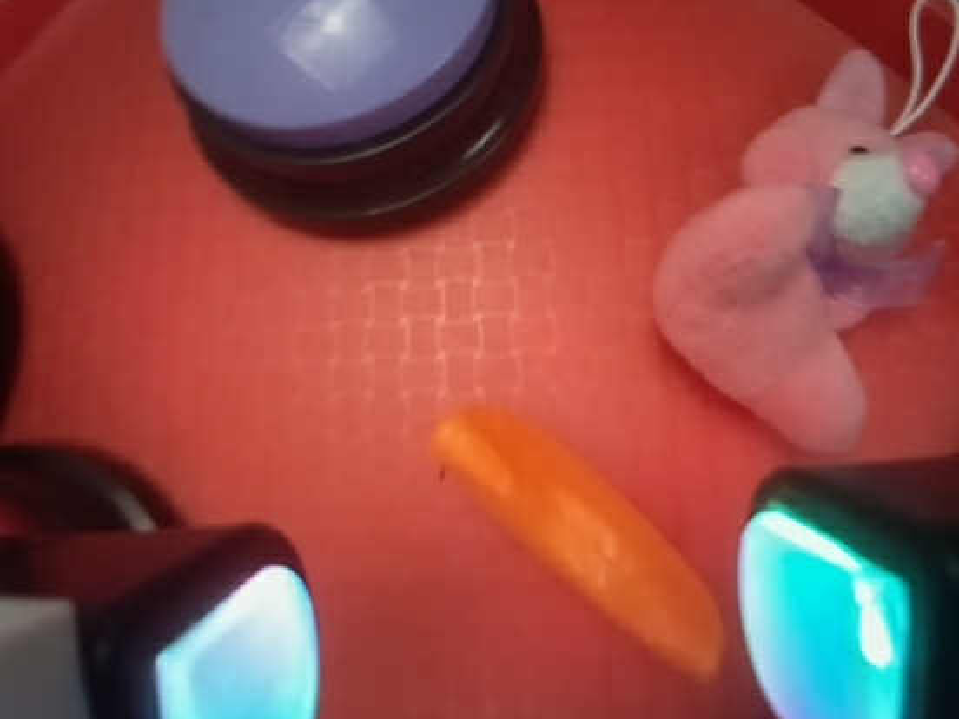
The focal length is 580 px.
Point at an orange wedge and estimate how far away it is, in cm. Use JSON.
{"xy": [584, 535], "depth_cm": 10.1}
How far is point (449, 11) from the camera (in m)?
0.106
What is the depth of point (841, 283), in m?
0.109
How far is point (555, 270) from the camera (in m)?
0.131
